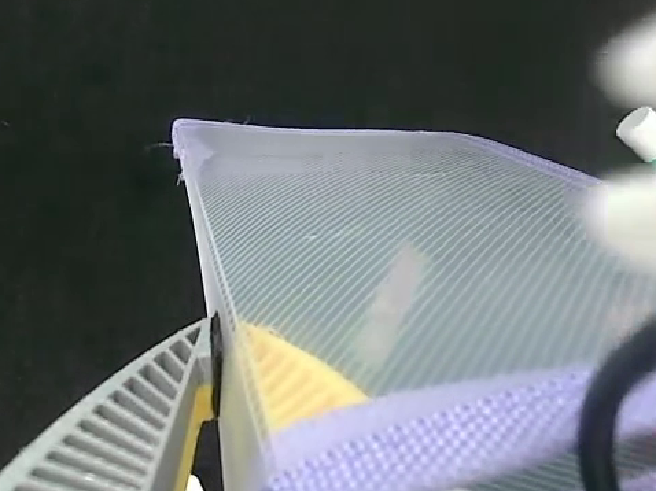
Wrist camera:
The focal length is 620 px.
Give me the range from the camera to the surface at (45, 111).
~303 mm.
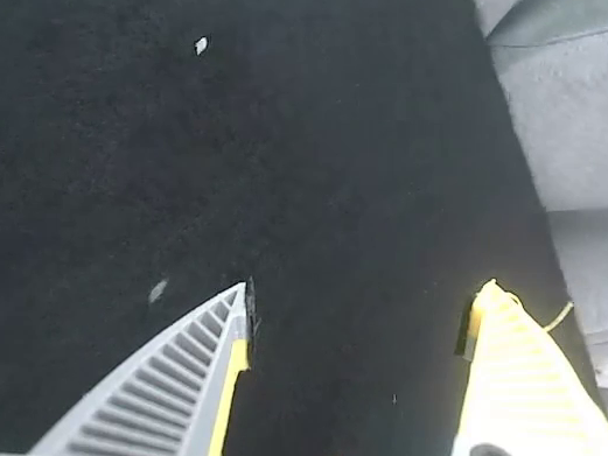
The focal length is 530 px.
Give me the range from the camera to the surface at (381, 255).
~295 mm.
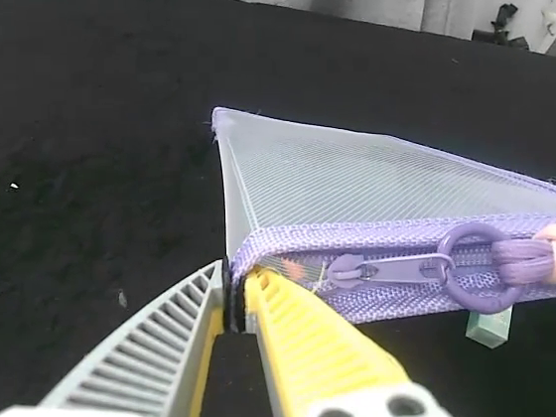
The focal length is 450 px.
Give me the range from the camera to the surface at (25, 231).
~261 mm.
